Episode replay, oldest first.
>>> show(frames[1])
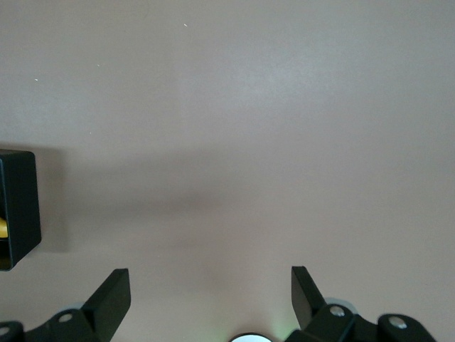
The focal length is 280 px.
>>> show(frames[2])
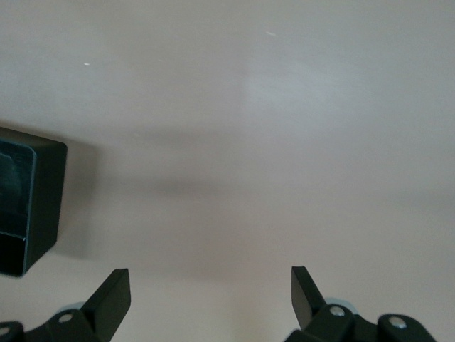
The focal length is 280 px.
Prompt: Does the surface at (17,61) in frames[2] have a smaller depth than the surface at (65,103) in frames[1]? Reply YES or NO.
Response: YES

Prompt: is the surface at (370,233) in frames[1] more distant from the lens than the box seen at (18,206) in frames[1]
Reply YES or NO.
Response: YES

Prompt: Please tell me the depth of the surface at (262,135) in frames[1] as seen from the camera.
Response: 0.598 meters

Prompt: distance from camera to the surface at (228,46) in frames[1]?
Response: 0.560 meters

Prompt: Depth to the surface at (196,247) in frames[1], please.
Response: 0.657 meters

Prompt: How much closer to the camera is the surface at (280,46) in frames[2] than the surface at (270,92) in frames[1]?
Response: 0.099 meters

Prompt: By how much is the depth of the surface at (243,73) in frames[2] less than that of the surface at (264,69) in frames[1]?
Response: 0.078 meters

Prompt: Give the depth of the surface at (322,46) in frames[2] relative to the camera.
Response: 0.476 meters

